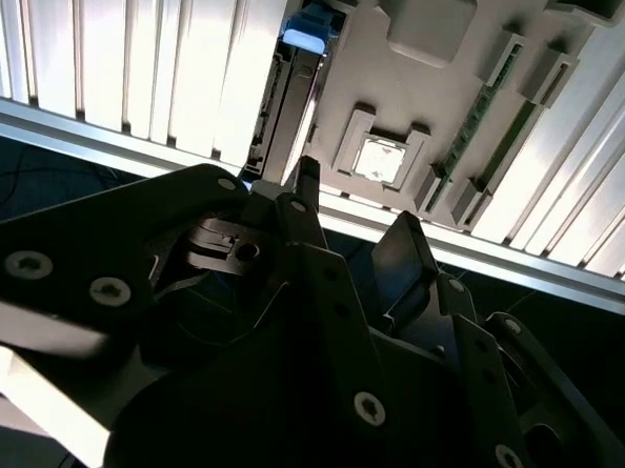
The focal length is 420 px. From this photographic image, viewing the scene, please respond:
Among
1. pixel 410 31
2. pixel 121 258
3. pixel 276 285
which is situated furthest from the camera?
pixel 410 31

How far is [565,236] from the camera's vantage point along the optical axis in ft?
1.24

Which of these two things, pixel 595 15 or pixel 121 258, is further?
pixel 595 15

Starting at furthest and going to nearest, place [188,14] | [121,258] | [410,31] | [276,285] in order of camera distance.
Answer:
[188,14] → [410,31] → [276,285] → [121,258]

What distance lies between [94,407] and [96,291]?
17 millimetres

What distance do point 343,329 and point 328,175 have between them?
0.29 metres

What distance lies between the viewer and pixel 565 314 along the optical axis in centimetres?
141.2

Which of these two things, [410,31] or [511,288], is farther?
[511,288]

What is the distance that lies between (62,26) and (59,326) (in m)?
0.34

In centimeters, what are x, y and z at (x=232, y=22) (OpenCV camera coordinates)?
(-5.9, -15.6, 30.6)

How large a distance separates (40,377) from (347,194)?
0.33m

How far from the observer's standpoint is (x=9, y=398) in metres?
0.07

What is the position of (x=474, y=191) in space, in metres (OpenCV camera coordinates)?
(0.131, -0.034, 0.336)

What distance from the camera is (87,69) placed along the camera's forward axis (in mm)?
334

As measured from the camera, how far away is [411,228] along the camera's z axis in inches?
5.64

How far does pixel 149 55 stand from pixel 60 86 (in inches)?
3.36

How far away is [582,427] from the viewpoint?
88 millimetres

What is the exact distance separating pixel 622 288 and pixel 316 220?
1.402 ft

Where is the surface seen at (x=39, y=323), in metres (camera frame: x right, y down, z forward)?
(-0.040, 0.013, 0.060)

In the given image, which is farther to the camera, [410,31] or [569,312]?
[569,312]

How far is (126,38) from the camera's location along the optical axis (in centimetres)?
31.9

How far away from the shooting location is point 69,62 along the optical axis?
332 mm

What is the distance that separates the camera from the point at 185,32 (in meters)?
0.31
